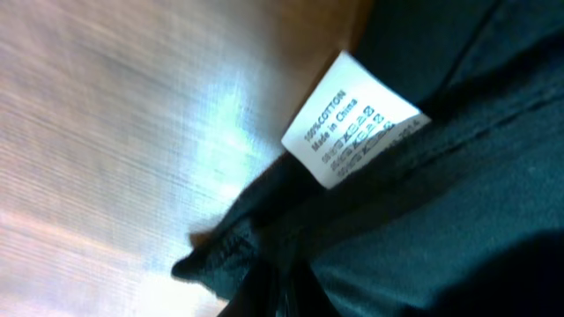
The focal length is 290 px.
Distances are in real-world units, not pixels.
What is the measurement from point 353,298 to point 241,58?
0.094m

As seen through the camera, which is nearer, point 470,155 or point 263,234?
point 470,155

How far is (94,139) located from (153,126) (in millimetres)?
21

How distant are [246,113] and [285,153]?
0.56 inches

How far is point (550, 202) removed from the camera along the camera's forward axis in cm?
6.7

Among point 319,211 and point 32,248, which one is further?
point 32,248

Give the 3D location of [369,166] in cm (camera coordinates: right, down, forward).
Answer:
(2.1, 0.2, 7.0)

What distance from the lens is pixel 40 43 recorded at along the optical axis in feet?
0.209

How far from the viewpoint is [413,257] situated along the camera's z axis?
87 millimetres

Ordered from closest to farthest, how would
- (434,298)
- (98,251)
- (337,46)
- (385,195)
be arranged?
(337,46), (385,195), (434,298), (98,251)

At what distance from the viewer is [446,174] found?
0.219 ft

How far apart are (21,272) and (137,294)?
0.068 m

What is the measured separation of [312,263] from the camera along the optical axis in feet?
0.311

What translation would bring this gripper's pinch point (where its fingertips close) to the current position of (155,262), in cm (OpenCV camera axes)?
(-5.4, 1.1, 2.8)

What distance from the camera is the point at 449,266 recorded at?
0.089 metres

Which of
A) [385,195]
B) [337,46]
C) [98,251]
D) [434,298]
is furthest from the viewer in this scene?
[98,251]

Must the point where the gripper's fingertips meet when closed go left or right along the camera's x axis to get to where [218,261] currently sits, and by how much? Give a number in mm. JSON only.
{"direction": "left", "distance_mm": 23}

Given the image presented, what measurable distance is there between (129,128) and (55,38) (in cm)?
2.5

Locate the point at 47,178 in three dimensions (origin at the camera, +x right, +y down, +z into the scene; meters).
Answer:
(-0.080, 0.006, 0.096)

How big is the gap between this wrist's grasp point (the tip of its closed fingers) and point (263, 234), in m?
0.011

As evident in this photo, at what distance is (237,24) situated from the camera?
2.14 inches

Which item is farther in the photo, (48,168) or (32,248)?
(32,248)

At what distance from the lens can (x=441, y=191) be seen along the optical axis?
0.070m

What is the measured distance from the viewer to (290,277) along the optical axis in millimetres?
71

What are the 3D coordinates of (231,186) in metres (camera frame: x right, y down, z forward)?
(-0.015, 0.008, 0.084)

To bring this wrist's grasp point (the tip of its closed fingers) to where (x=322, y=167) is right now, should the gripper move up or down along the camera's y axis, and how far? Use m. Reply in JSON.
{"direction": "up", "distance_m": 0.032}

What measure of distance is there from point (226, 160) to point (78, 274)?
0.126 meters
